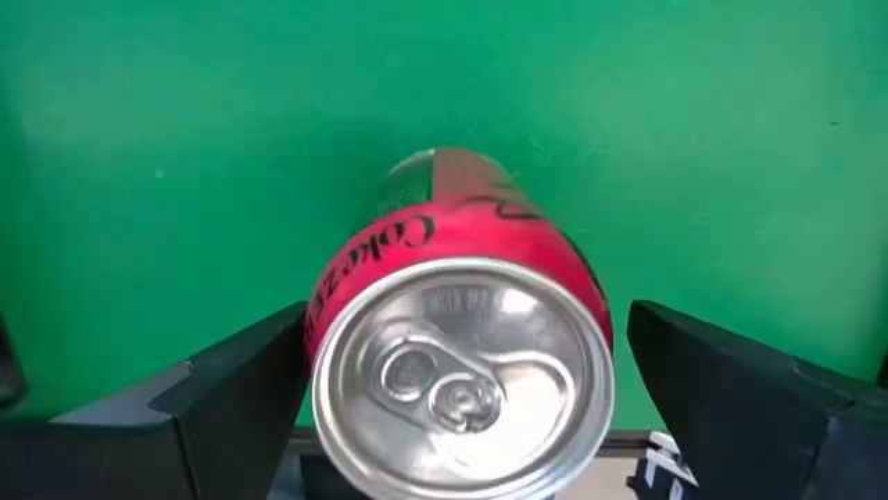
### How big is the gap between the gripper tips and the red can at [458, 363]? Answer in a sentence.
Right now, the red can at [458, 363] is 2.9 cm from the gripper tips.

